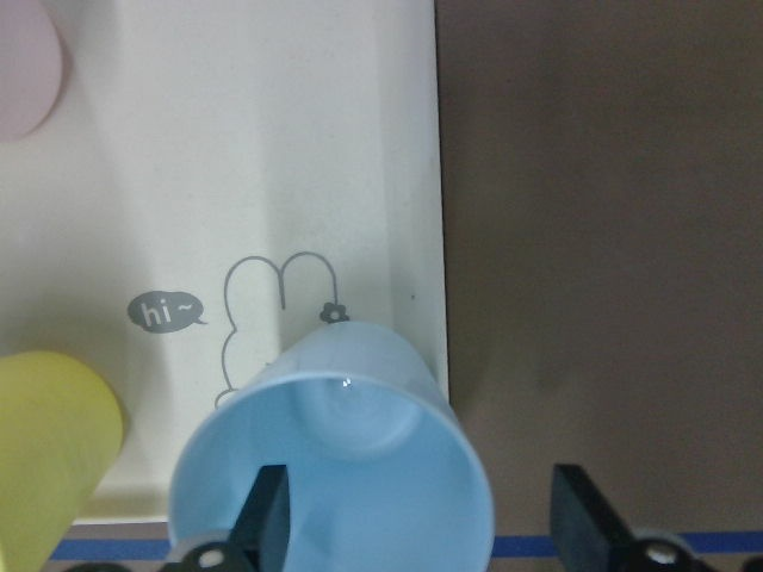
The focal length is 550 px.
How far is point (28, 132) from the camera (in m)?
0.191
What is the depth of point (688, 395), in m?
0.210
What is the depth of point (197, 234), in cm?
20.0
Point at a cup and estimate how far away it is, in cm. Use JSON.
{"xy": [348, 410], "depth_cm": 21.2}
